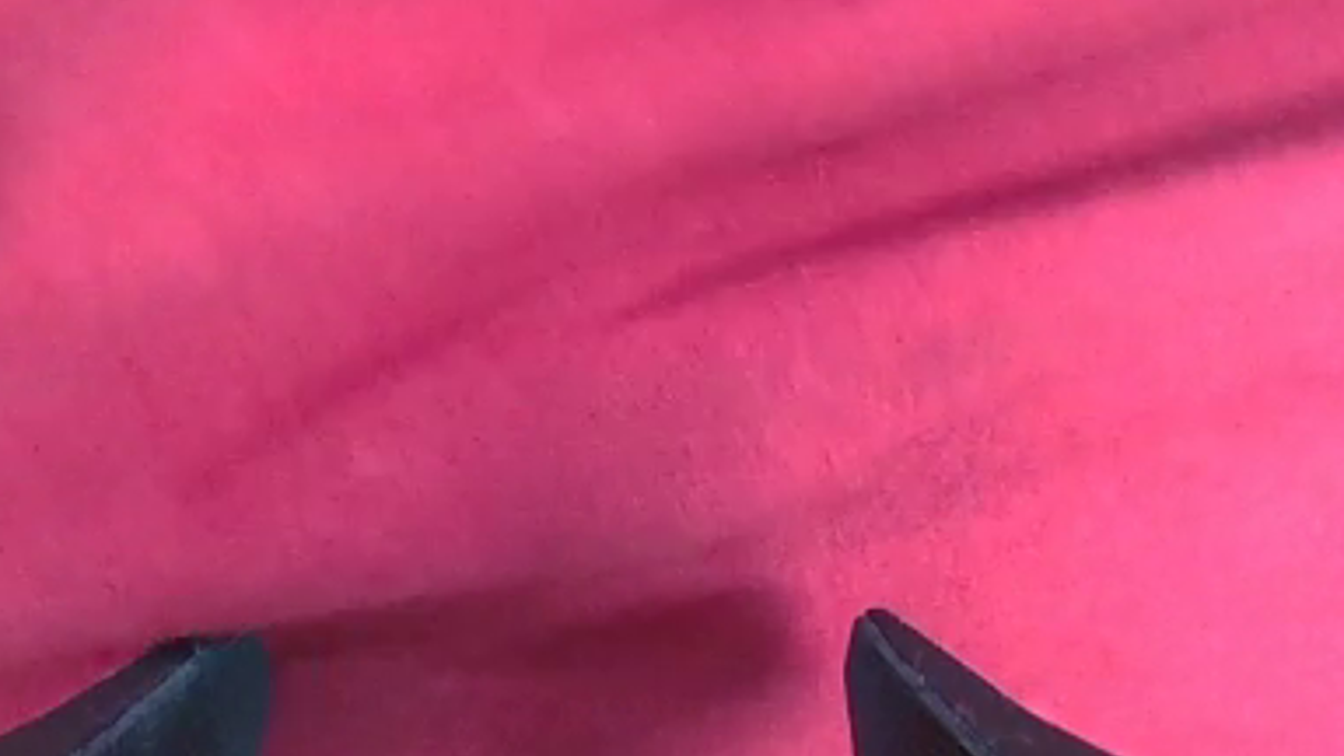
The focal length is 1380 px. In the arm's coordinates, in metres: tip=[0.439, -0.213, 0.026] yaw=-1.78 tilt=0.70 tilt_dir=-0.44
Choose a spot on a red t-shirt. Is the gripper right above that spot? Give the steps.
Red t-shirt: at (526, 166)
Where the gripper would land: (539, 638)
Gap right in the image ≈ -0.001 m
Gap up in the image ≈ 0.051 m
Image right, in the arm's axes = (cos(yaw), sin(yaw)) = (cos(-1.78), sin(-1.78)) = (-0.208, -0.978)
Image up, in the arm's axes = (-sin(yaw), cos(yaw)) = (0.978, -0.208)
Move = gap right × image right + gap up × image up = -0.001 × (-0.208, -0.978) + 0.051 × (0.978, -0.208) = (0.050, -0.010) m
New position = tip + move = (0.439, -0.213) + (0.050, -0.010) = (0.489, -0.223) m
Length of the move = √(0.050² + (-0.010)²) = 0.051 m
Lined up (within 0.02 m)? 0.051 ≥ 0.02, so no
